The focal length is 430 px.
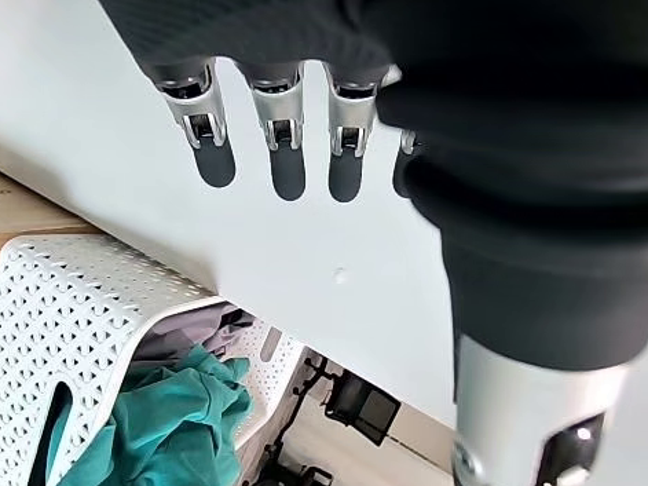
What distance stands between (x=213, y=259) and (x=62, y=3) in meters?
0.216

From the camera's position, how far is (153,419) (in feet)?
1.009

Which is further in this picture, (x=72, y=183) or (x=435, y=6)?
(x=72, y=183)

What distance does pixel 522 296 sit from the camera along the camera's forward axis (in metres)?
0.062

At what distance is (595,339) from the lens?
0.062 meters

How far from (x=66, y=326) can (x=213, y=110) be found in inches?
9.77

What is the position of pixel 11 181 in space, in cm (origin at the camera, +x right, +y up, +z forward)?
(-28.9, 5.7, 41.7)

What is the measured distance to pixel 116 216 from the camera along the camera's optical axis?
375 mm

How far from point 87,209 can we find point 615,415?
428 millimetres

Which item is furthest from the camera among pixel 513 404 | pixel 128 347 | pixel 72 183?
pixel 72 183

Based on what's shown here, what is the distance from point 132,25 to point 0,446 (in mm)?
418

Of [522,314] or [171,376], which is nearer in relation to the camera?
[522,314]

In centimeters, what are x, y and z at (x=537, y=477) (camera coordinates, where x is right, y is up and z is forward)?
(4.1, -4.5, 7.9)

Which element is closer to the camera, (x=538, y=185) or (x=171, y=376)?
(x=538, y=185)

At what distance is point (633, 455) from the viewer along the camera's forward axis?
0.844 ft

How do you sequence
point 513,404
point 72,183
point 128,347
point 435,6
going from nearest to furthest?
point 435,6 < point 513,404 < point 128,347 < point 72,183

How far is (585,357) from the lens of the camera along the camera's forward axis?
6.4 cm

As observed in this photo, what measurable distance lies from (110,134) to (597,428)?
37.2 cm

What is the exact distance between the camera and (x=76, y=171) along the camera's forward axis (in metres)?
0.378

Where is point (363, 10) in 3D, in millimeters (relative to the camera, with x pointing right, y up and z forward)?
(5, 31, 59)

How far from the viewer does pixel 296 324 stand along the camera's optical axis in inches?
12.93

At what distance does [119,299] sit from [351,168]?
21.1 cm

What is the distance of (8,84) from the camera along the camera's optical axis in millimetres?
379
